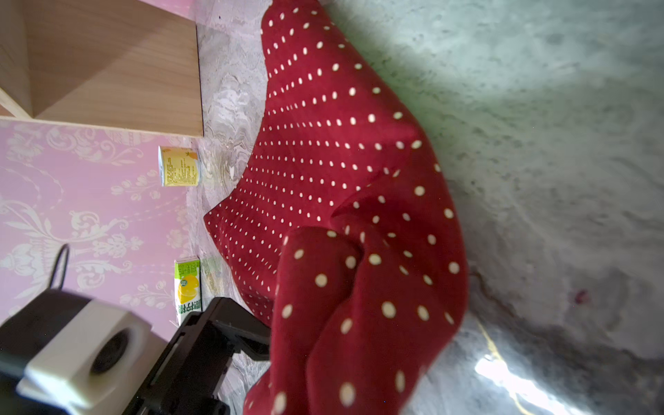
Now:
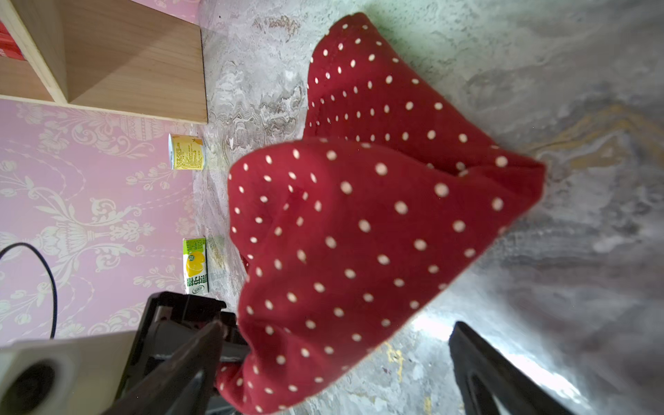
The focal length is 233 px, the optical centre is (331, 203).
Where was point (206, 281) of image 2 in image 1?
[200, 306]
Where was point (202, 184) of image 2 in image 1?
[196, 200]
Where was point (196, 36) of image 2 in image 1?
[191, 34]
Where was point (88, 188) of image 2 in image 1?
[67, 200]
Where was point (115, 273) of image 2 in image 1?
[99, 292]
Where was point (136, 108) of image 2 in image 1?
[118, 121]
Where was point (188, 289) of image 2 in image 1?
[180, 317]
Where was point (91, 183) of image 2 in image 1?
[70, 194]
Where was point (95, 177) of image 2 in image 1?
[76, 188]
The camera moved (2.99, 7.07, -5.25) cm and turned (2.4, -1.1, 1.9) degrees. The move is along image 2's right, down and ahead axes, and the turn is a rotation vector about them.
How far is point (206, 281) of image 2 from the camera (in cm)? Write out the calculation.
Same point in image 1: (200, 306)
Lens distortion: small, but non-square pixels can throw off triangulation
Depth ≈ 57.8 cm
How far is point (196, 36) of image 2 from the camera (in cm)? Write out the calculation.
Same point in image 1: (191, 34)
Lens distortion: small, but non-square pixels can throw off triangulation
Depth ≈ 51.4 cm
